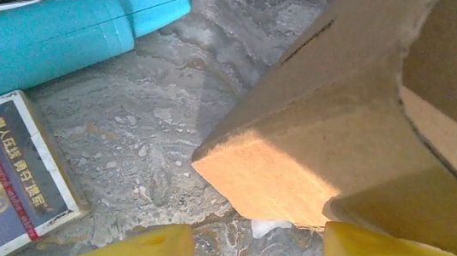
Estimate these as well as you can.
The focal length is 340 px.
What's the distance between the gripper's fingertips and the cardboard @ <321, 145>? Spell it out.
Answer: four centimetres
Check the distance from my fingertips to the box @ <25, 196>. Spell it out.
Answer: ten centimetres
